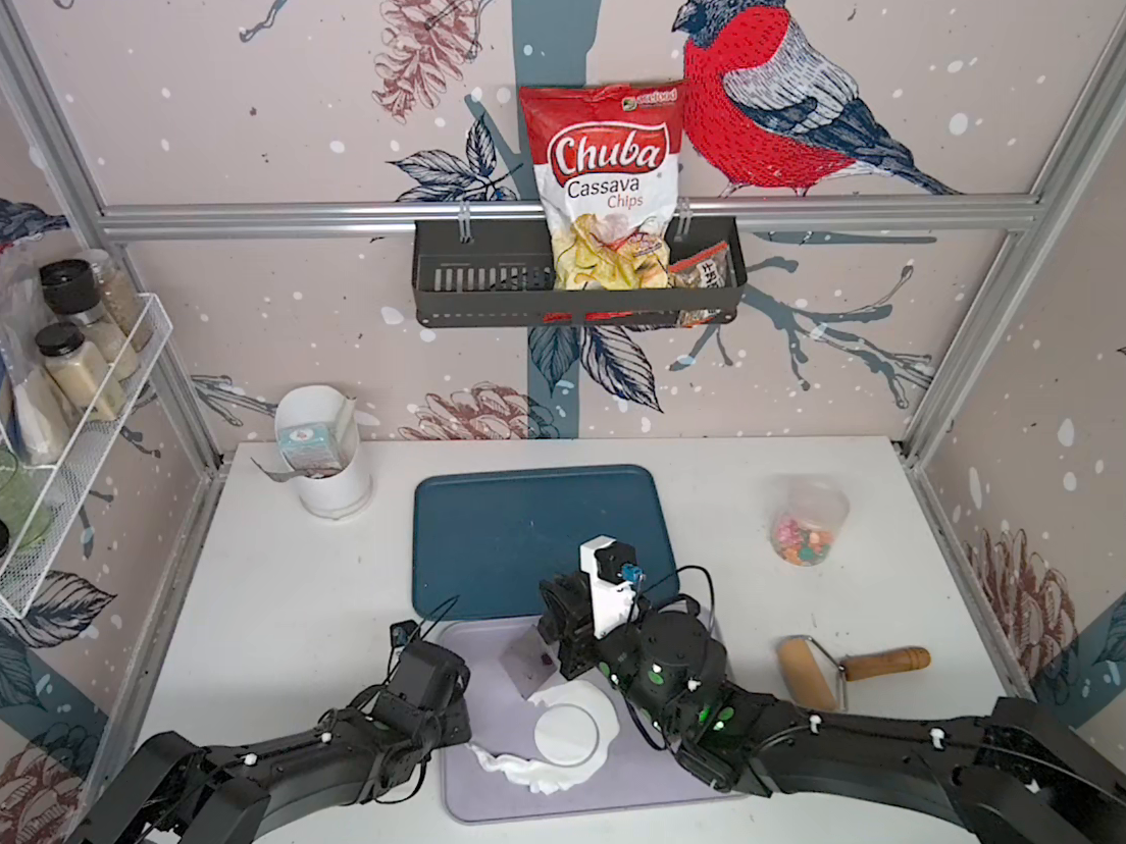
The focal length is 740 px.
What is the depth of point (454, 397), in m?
1.207
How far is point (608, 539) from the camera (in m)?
0.700
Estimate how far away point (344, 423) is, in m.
1.076
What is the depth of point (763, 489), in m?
1.183
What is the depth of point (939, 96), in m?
0.865
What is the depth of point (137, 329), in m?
0.864
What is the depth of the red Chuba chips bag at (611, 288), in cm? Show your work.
Edges: (555, 289), (667, 286)
Real span ≈ 13.4 cm
Span in the image = sqrt((667 - 555)^2 + (289 - 286)^2) = 112 px
Depth = focal length * real span / span in the image = 740 * 13.4 / 112 = 88.5 cm
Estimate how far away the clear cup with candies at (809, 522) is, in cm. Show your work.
Edges: (809, 479), (809, 566)
Real span ≈ 12.9 cm
Span in the image = 566 - 479 = 87 px
Depth = focal length * real span / span in the image = 740 * 12.9 / 87 = 109.7 cm
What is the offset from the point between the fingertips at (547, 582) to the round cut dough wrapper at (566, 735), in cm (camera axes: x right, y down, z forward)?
2.7, 19.9, 11.2
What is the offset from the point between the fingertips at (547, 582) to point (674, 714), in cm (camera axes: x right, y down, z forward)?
10.8, 10.2, -14.7
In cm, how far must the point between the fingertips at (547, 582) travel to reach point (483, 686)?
23.1
